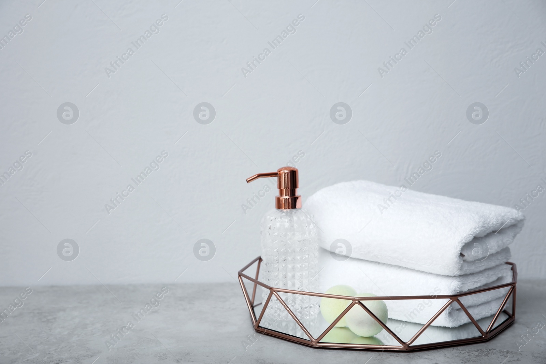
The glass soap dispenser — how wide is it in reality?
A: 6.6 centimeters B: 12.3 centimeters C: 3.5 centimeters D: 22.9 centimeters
A
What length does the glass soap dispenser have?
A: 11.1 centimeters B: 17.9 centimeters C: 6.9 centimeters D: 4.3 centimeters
B
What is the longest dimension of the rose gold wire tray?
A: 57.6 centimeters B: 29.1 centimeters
B
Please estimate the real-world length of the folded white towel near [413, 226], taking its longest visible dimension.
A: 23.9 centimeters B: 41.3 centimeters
A
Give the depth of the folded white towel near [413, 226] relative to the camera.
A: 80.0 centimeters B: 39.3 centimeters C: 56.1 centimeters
A
